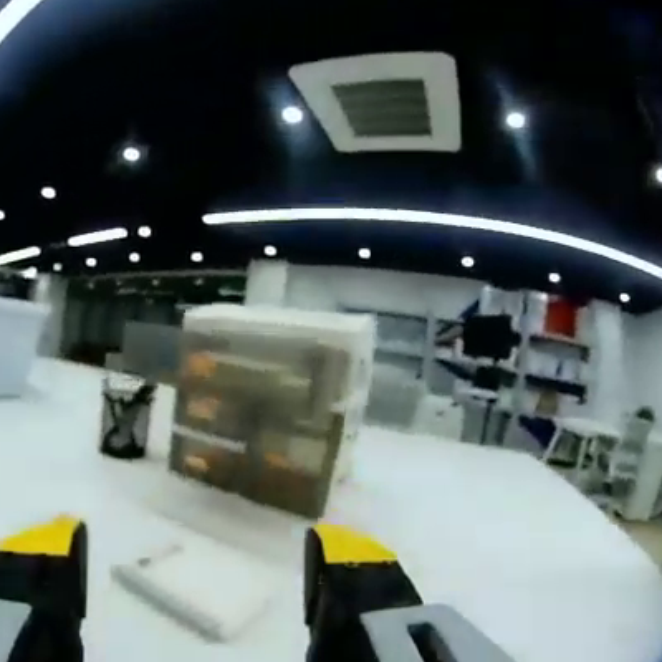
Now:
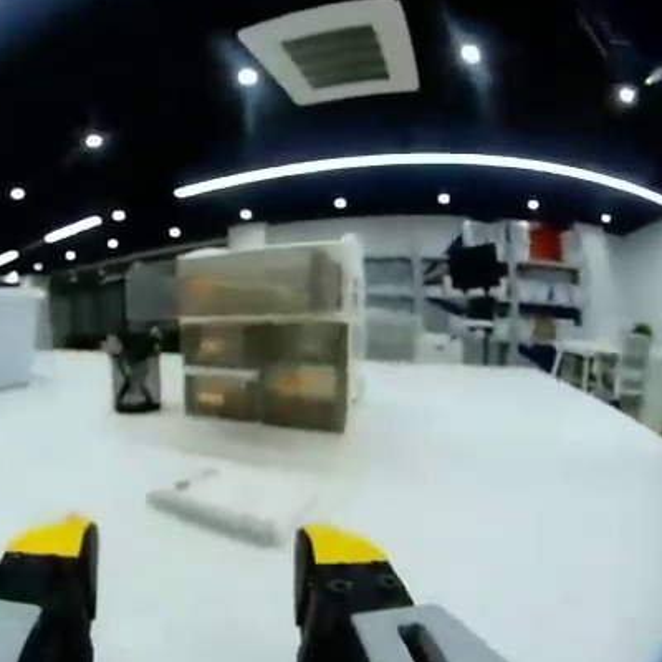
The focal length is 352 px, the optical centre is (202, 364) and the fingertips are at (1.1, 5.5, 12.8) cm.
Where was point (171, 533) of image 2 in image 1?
[128, 612]
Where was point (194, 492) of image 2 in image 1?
[155, 571]
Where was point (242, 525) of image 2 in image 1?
[197, 617]
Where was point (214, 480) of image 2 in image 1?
[178, 559]
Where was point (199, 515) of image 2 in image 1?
[156, 599]
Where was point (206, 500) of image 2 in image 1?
[164, 584]
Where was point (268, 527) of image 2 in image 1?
[221, 624]
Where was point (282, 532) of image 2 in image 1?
[234, 630]
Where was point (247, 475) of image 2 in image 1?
[211, 560]
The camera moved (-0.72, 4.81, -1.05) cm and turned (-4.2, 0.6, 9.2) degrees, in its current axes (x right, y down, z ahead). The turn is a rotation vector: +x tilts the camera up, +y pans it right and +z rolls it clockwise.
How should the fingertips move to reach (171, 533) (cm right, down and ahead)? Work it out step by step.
Same point in image 1: (128, 612)
Lens distortion: too large to triangulate
Depth: about 22.1 cm
Right of the camera: about -2.1 cm
Down from the camera: about 11.7 cm
From the fingertips = (right, down, depth) - fingertips = (-2.1, 11.7, 22.1) - (1.1, 5.5, 12.8) = (-3.2, 6.2, 9.3) cm
Would the fingertips close on that exact spot? no
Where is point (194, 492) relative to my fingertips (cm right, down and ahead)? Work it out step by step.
Same point in image 1: (155, 571)
Lens distortion: too large to triangulate
Depth: about 25.6 cm
Right of the camera: about -0.6 cm
Down from the camera: about 9.8 cm
From the fingertips = (right, down, depth) - fingertips = (-0.6, 9.8, 25.6) - (1.1, 5.5, 12.8) = (-1.7, 4.3, 12.8) cm
Would the fingertips close on that exact spot? no
